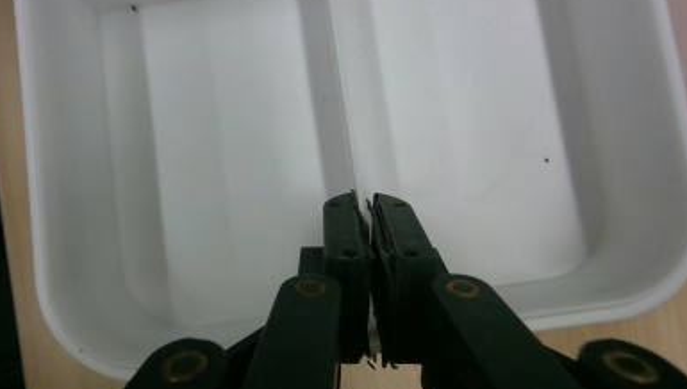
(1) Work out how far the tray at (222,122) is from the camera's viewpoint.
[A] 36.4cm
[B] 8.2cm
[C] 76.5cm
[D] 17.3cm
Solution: D
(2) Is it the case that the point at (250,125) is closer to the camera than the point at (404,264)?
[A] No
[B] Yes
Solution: A
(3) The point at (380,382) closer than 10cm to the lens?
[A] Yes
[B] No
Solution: B
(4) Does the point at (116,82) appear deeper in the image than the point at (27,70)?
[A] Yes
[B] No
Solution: A
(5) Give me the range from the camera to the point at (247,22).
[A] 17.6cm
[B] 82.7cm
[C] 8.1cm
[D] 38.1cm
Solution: A
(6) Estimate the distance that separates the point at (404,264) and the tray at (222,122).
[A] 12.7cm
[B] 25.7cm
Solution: A
